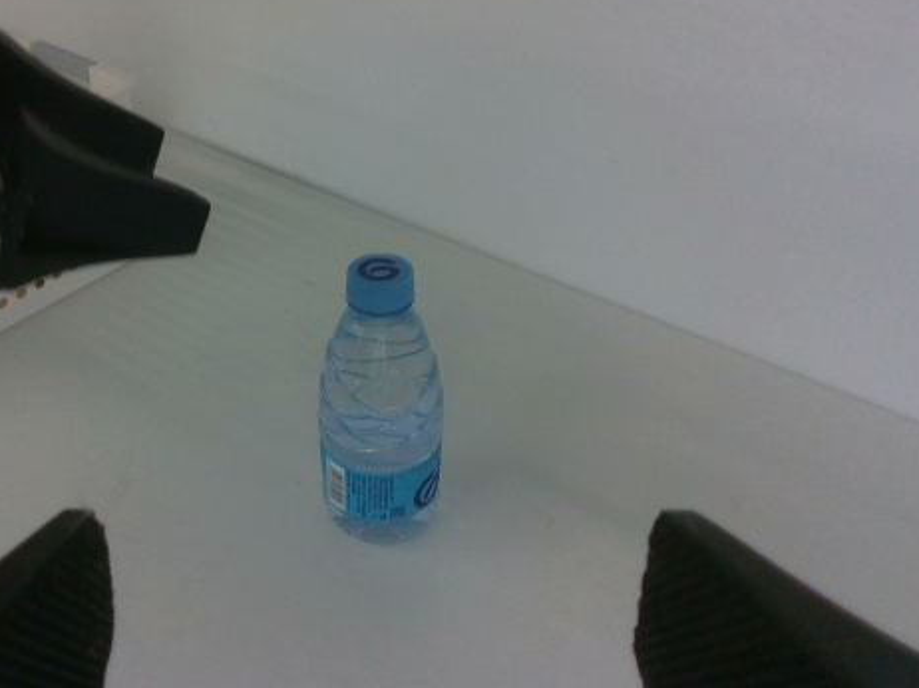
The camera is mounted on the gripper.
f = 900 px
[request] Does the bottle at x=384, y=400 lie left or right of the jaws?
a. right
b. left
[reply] a. right
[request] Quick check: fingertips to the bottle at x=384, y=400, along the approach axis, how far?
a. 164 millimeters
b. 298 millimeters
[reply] b. 298 millimeters
